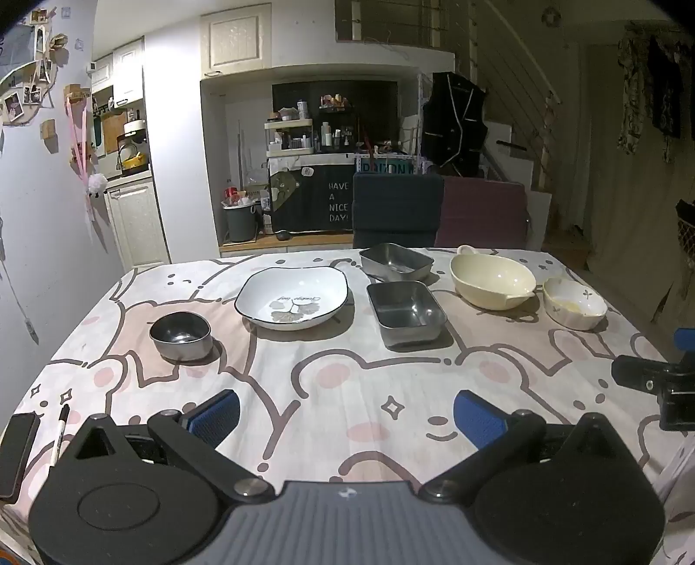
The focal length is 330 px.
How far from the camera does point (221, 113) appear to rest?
2031 mm

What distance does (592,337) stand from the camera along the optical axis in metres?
0.488

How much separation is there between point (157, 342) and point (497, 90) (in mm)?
2537

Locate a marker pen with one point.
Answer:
(60, 435)

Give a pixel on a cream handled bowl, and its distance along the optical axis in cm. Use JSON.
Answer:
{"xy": [492, 280], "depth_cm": 64.7}

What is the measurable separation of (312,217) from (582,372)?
2.149 meters

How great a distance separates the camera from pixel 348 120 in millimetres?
2020

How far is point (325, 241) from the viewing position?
2.337m

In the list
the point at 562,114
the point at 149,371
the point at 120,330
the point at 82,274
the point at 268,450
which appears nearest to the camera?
the point at 268,450

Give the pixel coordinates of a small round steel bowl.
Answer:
(180, 336)

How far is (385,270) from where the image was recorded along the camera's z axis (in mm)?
631

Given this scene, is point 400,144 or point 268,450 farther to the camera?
point 400,144

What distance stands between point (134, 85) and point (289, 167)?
140.7cm

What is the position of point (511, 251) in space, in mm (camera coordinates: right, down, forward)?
(463, -184, 816)

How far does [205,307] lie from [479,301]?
51.8cm

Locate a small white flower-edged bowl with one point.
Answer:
(574, 307)

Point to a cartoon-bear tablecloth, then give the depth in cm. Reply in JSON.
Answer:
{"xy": [348, 383], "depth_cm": 43.0}

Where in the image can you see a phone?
[18,452]

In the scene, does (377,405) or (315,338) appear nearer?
(377,405)

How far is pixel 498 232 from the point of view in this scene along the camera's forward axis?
214.5 cm

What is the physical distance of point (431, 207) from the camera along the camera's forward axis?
1.335m

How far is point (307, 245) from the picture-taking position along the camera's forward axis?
232.6 centimetres

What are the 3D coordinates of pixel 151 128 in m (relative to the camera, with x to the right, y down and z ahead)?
(-1.379, -1.334, 1.694)
